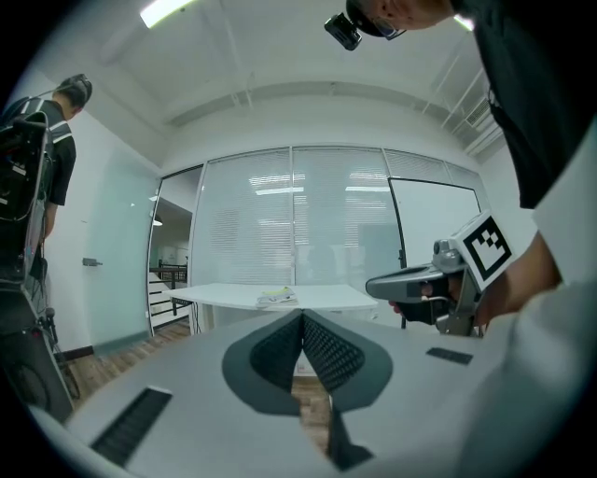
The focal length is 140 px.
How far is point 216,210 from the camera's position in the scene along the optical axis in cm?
134.9

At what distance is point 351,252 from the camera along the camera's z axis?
1181 millimetres

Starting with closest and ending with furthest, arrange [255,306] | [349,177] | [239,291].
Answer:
[255,306], [239,291], [349,177]

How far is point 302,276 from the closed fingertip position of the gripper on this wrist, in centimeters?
110.1

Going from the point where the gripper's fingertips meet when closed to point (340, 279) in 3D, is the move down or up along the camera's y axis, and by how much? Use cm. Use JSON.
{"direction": "down", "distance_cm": 29.2}

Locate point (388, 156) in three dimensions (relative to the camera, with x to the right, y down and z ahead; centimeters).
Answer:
(102.9, -95.2, 131.6)

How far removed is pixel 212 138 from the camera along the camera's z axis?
1.53 metres

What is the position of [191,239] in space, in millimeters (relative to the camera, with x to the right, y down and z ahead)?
(-1145, 3, 1297)

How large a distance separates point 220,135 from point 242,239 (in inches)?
60.73

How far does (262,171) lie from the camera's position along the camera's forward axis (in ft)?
4.59

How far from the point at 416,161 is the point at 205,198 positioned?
2.53 meters

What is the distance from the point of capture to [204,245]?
128.7 cm

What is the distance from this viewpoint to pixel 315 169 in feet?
4.42

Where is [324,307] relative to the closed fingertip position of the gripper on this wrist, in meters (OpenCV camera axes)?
(0.098, 0.231, 0.436)

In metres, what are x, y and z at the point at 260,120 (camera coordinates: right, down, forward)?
(-0.507, -1.582, 1.519)

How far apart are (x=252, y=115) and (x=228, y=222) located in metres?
1.61

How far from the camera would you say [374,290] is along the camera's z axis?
178 millimetres

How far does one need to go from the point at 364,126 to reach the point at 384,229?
4.439 feet

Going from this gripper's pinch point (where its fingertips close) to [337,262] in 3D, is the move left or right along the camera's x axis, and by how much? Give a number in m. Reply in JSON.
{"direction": "right", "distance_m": 0.323}

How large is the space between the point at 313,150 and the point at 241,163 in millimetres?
837

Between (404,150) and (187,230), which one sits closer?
(404,150)

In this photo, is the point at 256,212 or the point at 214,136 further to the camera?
the point at 214,136

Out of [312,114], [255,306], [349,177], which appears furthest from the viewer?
[312,114]

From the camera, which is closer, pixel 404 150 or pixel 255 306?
pixel 255 306

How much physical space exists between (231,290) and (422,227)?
1.43 m

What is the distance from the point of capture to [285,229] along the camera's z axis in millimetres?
1263

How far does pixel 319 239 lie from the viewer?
1.22 meters
